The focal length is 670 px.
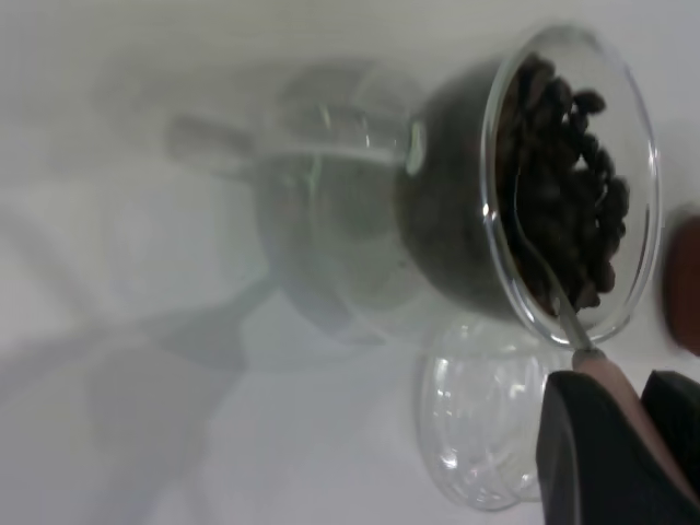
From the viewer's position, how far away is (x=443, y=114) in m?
0.19

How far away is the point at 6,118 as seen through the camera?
0.17m

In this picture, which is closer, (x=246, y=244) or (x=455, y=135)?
(x=455, y=135)

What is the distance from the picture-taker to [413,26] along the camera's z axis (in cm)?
27.3

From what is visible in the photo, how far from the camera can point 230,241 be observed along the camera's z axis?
21.5cm

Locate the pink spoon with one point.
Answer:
(605, 377)

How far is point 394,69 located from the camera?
0.27 m

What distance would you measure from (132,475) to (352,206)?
0.12 meters

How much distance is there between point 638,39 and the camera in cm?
37.2

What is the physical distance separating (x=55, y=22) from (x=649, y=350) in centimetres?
32.4

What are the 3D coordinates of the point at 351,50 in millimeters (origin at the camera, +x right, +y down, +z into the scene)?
(-2, -82, 251)

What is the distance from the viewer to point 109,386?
0.619 feet

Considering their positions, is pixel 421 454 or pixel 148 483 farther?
pixel 421 454

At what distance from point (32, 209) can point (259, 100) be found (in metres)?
0.08

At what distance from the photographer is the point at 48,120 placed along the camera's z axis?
18.1 cm

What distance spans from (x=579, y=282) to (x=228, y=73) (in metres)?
0.13

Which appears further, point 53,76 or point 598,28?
point 598,28

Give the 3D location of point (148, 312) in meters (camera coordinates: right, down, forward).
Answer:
(-0.061, 0.012, 0.197)
